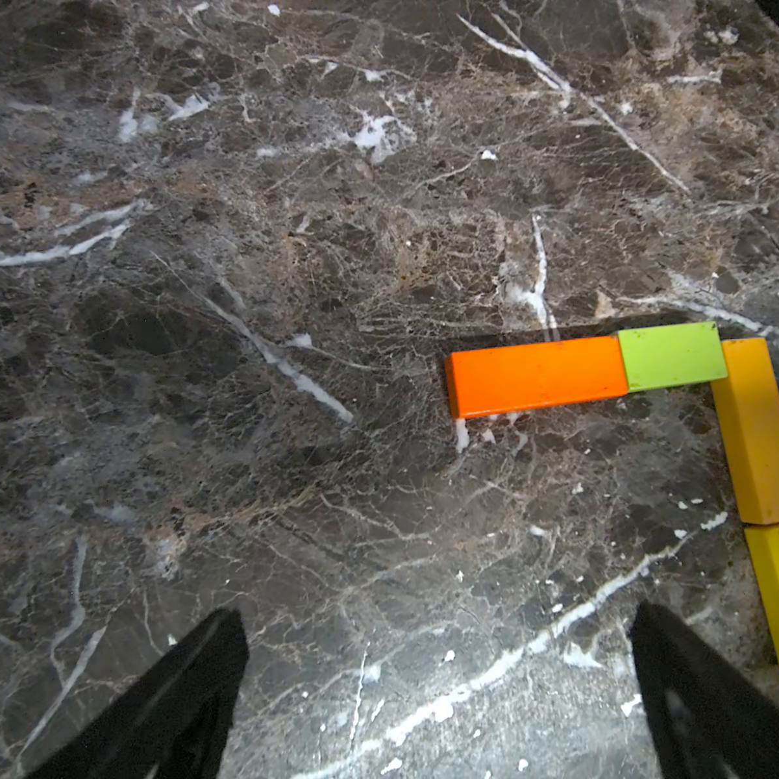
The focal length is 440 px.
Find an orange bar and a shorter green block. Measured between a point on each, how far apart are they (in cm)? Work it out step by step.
Orange bar: pixel (527, 377), depth ≈ 20.9 cm
Shorter green block: pixel (674, 355), depth ≈ 22.7 cm
Difference across the image ≈ 8.1 cm
Depth difference = 22.7 - 20.9 = 1.8 cm
Distance = √(difference across the image² + depth difference²) = √(8.1² + 1.8²) = 8.3 cm
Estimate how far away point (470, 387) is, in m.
0.20
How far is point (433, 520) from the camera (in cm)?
20.2
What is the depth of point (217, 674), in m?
0.09
